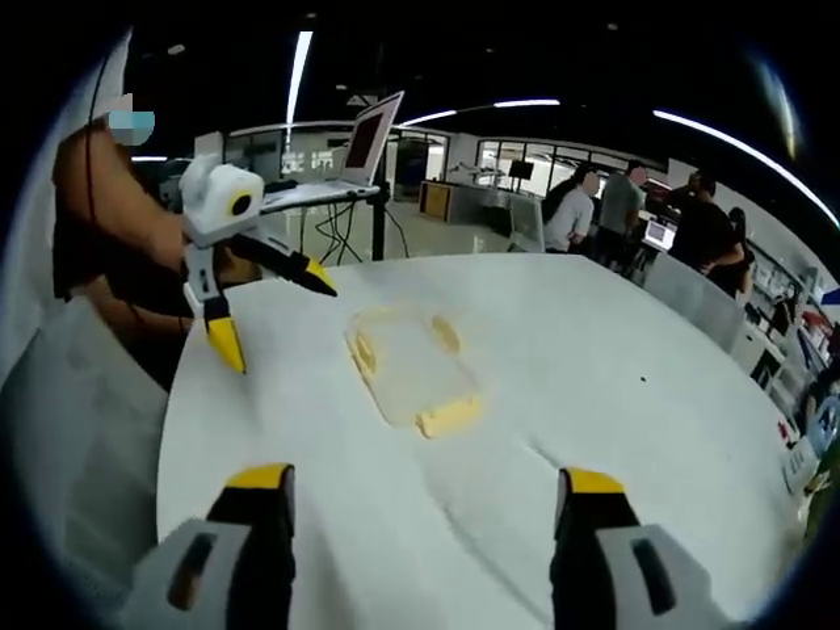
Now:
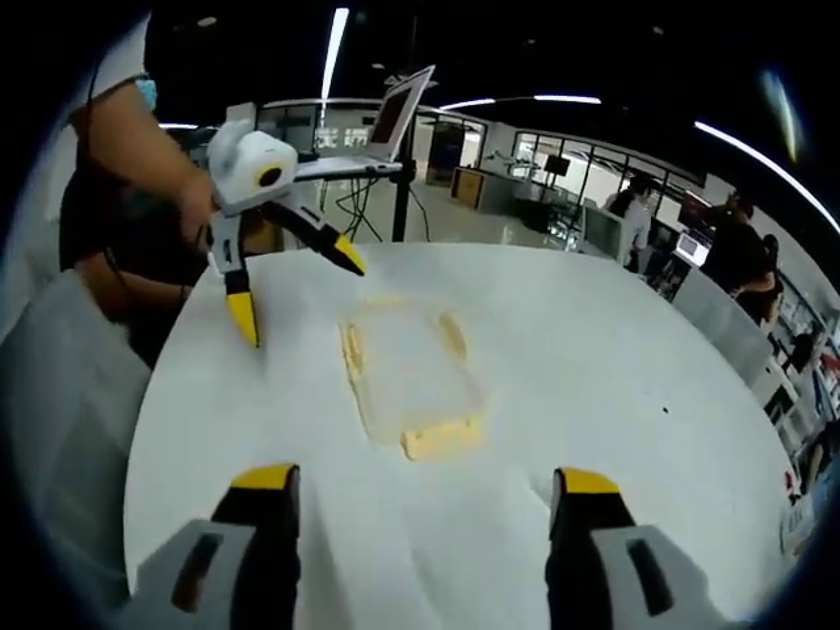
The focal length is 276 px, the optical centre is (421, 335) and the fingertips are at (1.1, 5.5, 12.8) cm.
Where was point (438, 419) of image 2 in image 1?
[445, 401]
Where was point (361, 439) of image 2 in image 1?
[381, 424]
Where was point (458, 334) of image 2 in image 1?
[452, 333]
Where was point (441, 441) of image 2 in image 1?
[451, 419]
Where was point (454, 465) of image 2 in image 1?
[465, 437]
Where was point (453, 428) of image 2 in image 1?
[459, 407]
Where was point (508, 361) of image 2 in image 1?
[497, 352]
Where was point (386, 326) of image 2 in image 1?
[386, 332]
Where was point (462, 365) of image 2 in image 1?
[458, 358]
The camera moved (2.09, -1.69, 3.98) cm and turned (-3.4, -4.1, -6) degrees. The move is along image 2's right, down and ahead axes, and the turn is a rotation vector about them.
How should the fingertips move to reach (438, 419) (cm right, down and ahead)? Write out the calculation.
Match in image 1: (445, 401)
Lens distortion: small
With the camera's turn undone = (445, 401) rotated by (3.4, 4.1, 6) degrees = (458, 388)
Parallax in y = 388 - 419 = -31 px
Pixels from centre = 388 - 335 = 53 px
Depth = (focal length × move down - pixels from centre × move ahead) / parallax = (276 × (-1.69) - 53 × 3.98) / (-31) = (-466.44 - 210.94) / (-31) = -677.38 / (-31) = 21.9 cm
Right of the camera ≈ 1.4 cm
Down from the camera ≈ 6.8 cm
From the fingertips = (right, down, depth) - fingertips = (1.4, 6.8, 21.9) - (1.1, 5.5, 12.8) = (0.3, 1.3, 9.1) cm
Is that point where the fingertips would close? no
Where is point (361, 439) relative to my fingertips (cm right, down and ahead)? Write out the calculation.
Match in image 1: (381, 424)
Lens distortion: small
With the camera's turn undone = (381, 424) rotated by (3.4, 4.1, 6) degrees = (393, 402)
Parallax in y = 402 - 439 = -37 px
Pixels from centre = 402 - 335 = 67 px
Depth = (focal length × move down - pixels from centre × move ahead) / parallax = (276 × (-1.69) - 67 × 3.98) / (-37) = (-466.44 - 266.66) / (-37) = -733.1 / (-37) = 19.8 cm
Right of the camera ≈ -4.6 cm
Down from the camera ≈ 7.9 cm
From the fingertips = (right, down, depth) - fingertips = (-4.6, 7.9, 19.8) - (1.1, 5.5, 12.8) = (-5.7, 2.4, 7.0) cm
Is that point where the fingertips would close? no
